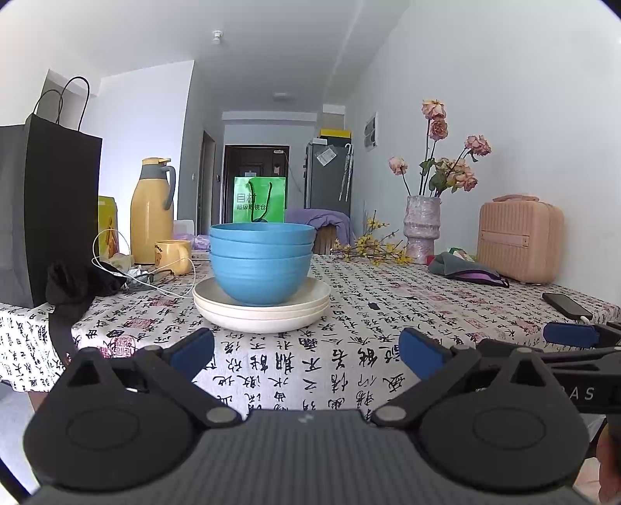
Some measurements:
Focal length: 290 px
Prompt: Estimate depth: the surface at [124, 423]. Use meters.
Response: It's about 0.05 meters away.

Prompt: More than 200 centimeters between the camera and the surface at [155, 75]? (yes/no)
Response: yes

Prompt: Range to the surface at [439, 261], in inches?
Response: The depth is 31 inches.

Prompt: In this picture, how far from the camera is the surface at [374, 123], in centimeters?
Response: I'd say 249 centimeters.

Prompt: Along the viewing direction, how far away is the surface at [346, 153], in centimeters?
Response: 341 centimeters.

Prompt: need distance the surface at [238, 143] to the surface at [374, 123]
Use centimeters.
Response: Roughly 317 centimeters in a straight line.

